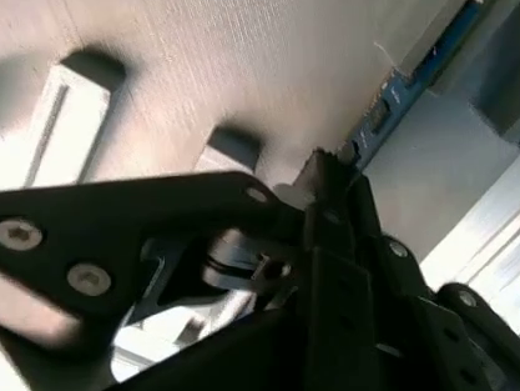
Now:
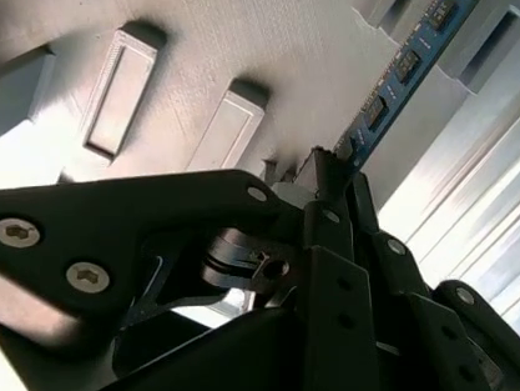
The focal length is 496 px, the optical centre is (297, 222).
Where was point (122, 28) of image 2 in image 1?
[66, 60]
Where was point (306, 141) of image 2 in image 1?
hidden
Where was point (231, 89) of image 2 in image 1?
[212, 141]
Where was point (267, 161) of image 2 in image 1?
hidden
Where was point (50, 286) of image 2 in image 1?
on the gripper
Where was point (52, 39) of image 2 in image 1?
out of view
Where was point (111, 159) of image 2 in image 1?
hidden
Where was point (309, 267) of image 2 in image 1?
on the gripper
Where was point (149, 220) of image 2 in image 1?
on the gripper
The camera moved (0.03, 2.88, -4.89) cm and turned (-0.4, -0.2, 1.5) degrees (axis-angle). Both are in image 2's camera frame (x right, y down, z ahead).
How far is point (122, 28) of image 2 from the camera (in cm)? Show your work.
Match in image 1: (66, 60)
Lens distortion: small
With the camera's turn undone = (66, 60) rotated by (0.4, 0.2, -1.5) degrees = (63, 63)
Parallax in x = 63 − 122 = -59 px
Pixels from centre = 63 − 297 = -234 px
Depth = (focal length × move right − pixels from centre × move ahead) / parallax = (496 × 0.03 − (-234) × (-4.89)) / (-59) = (14.88 − 1144.26) / (-59) = -1129.38 / (-59) = 19.1 cm
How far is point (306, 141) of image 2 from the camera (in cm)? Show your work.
Match in image 1: hidden, so can't triangulate
Depth ≈ 22.0 cm
